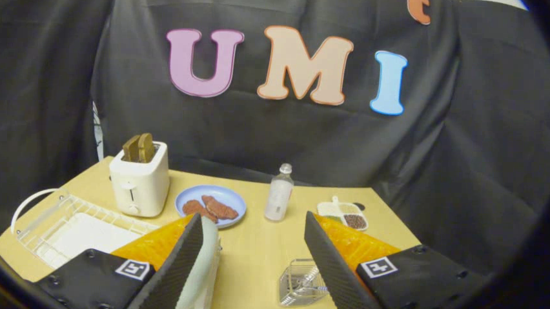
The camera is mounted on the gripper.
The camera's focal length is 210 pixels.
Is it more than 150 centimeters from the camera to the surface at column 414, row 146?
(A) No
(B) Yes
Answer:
A
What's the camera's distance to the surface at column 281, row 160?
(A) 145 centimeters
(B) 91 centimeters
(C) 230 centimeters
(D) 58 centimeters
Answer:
B
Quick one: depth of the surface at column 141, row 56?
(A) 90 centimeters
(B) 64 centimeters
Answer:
B
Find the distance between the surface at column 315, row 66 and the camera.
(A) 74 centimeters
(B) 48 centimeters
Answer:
A
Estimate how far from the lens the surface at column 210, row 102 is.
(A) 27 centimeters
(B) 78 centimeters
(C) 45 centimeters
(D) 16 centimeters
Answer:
B
